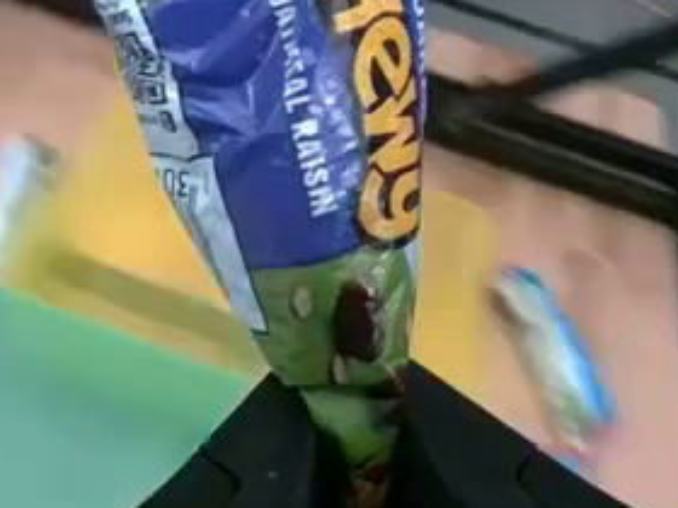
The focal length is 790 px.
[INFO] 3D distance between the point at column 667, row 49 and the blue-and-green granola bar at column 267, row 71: 0.58 m.
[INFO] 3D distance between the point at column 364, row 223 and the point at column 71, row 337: 0.35 m.
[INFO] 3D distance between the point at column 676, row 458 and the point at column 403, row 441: 0.49 m.
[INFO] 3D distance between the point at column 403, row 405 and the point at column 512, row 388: 0.45 m.
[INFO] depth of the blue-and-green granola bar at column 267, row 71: 0.07 m.
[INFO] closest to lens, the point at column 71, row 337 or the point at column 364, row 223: The point at column 364, row 223.
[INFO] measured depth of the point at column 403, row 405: 0.09 m.
